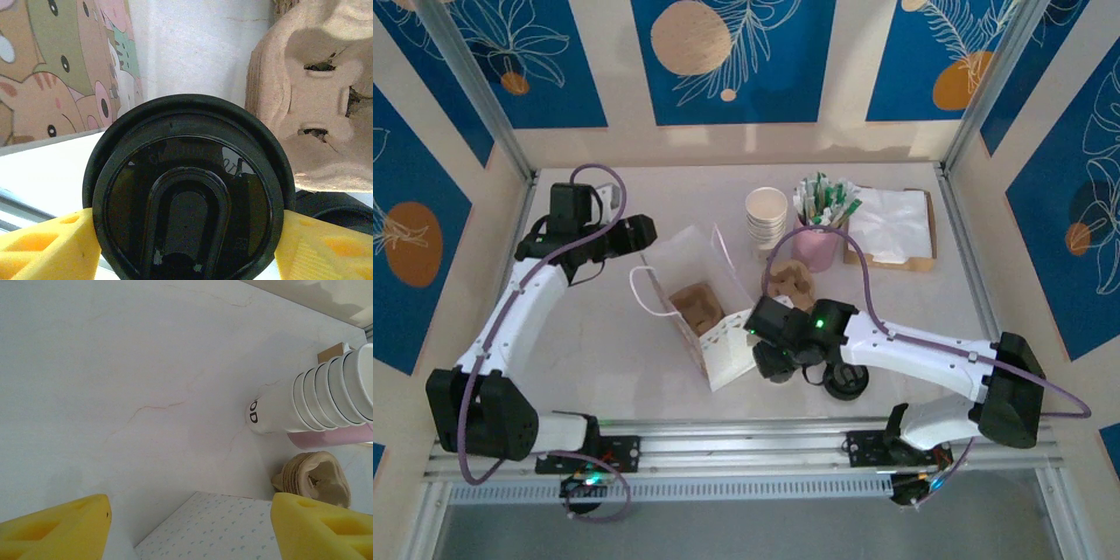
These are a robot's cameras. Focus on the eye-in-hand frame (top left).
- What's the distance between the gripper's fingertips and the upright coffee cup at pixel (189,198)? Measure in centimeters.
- 1.9 cm.
